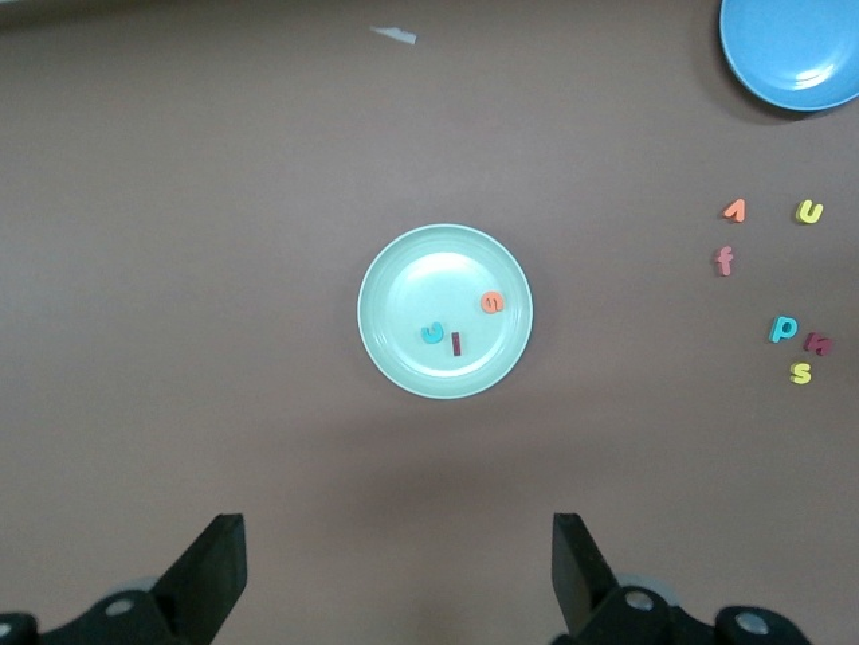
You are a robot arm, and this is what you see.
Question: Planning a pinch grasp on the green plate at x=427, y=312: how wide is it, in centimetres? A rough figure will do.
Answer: Somewhere near 20 cm.

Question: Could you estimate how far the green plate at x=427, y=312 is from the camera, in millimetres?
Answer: The camera is 608 mm from the green plate at x=427, y=312.

